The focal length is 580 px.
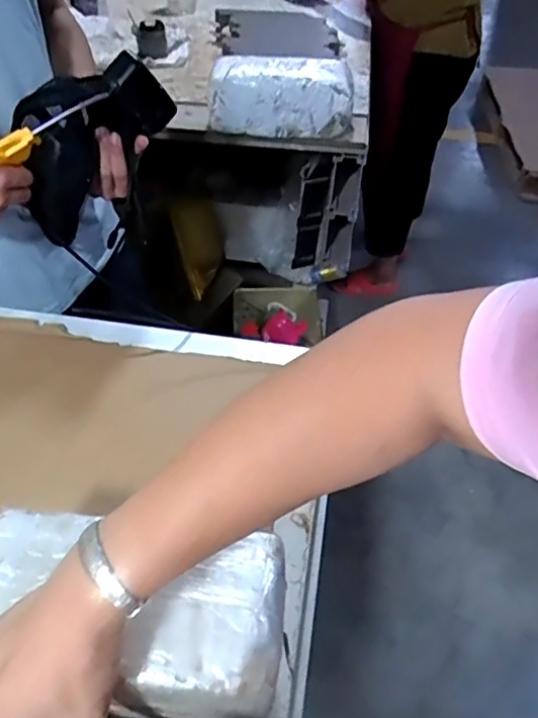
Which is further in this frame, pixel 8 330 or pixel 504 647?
pixel 504 647

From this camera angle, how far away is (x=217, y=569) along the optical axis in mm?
373

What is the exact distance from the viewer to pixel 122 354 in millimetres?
676

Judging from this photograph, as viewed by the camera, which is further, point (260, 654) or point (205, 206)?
point (205, 206)

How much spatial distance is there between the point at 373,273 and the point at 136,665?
216.3 centimetres

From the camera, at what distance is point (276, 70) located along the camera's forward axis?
0.98 meters

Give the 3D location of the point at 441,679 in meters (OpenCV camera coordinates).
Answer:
(0.391, 0.727, 1.306)

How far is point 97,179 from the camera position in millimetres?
772

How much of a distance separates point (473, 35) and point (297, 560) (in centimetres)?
156.9

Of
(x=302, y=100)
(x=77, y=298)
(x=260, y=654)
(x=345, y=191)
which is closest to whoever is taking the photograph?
(x=260, y=654)

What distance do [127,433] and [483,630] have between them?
3.651 feet

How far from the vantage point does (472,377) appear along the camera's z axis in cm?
23.3

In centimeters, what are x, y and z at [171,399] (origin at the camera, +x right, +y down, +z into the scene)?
(-10.5, 4.4, 61.7)

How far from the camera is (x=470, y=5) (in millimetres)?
1505

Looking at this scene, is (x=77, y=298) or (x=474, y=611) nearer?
(x=77, y=298)

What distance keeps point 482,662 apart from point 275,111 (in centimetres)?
125.5

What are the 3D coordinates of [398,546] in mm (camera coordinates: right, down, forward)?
(307, 444, 1361)

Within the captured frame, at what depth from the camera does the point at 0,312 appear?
2.412 ft

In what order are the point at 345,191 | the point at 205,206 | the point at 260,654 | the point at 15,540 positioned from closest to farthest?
the point at 260,654 → the point at 15,540 → the point at 345,191 → the point at 205,206

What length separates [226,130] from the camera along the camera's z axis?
1.04 m

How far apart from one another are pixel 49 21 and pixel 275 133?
15.74 inches

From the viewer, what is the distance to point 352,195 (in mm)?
1217

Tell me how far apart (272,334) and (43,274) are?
79.0 cm
